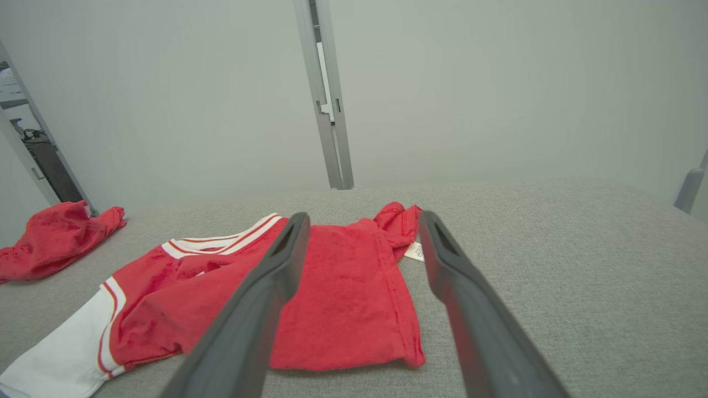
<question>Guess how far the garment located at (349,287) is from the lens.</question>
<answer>I'd say 244 millimeters.</answer>
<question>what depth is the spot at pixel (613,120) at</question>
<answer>Maybe 648 millimeters.</answer>
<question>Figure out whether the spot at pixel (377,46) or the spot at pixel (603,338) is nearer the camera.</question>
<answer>The spot at pixel (603,338) is nearer the lens.</answer>
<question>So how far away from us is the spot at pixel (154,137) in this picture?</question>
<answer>Close to 859 millimeters.</answer>
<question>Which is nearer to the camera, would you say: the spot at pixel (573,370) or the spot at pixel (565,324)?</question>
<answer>The nearer one is the spot at pixel (573,370).</answer>
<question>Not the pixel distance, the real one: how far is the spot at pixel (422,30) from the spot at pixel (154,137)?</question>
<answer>Best guess: 852 millimeters.</answer>
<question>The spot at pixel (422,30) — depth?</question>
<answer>About 629 millimeters from the camera.</answer>
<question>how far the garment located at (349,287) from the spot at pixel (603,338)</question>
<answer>203 millimeters</answer>
